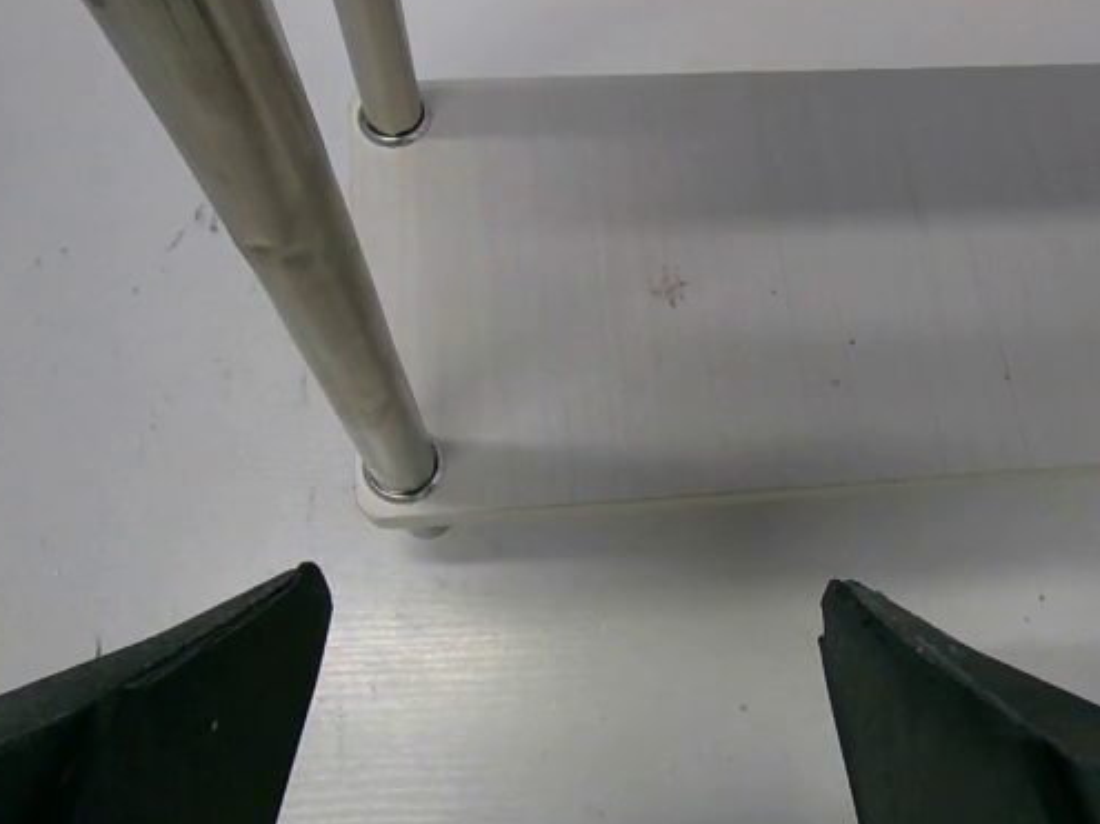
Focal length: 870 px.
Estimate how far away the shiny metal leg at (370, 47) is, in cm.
33.9
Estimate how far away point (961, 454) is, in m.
0.348
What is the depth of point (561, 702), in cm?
37.3
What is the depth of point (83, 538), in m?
0.378
